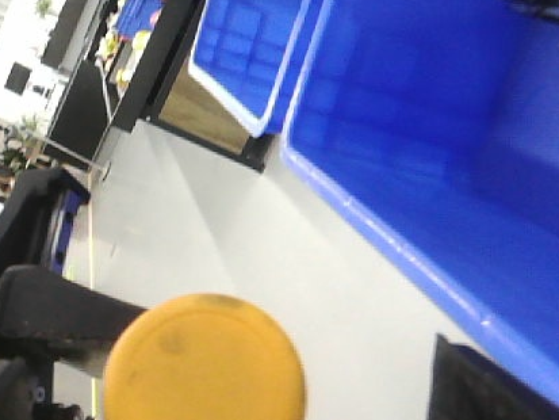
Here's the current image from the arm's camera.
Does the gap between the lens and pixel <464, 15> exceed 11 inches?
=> yes
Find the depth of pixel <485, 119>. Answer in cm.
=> Maybe 54.5 centimetres.
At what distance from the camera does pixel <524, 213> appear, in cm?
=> 49.4 centimetres from the camera.
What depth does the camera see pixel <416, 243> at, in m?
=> Looks like 0.324 metres.
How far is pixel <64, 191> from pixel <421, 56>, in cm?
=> roughly 35.7 centimetres
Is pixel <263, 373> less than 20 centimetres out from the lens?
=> yes
